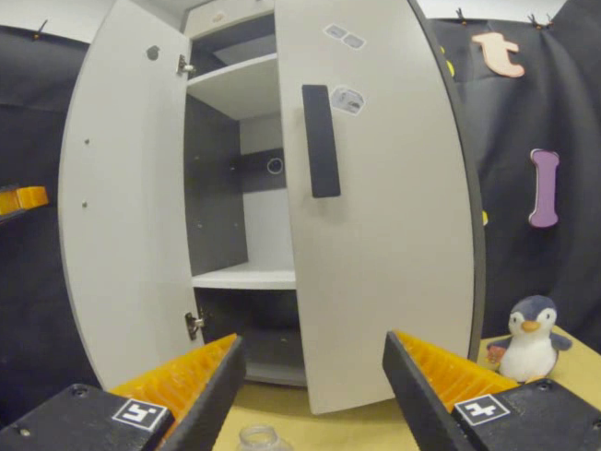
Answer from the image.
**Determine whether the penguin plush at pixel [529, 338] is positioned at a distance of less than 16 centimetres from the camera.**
No

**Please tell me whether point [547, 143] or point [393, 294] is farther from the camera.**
Point [547, 143]

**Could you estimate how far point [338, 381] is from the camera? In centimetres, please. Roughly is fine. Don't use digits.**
Thirty-four centimetres

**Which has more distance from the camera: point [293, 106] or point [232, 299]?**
Point [232, 299]

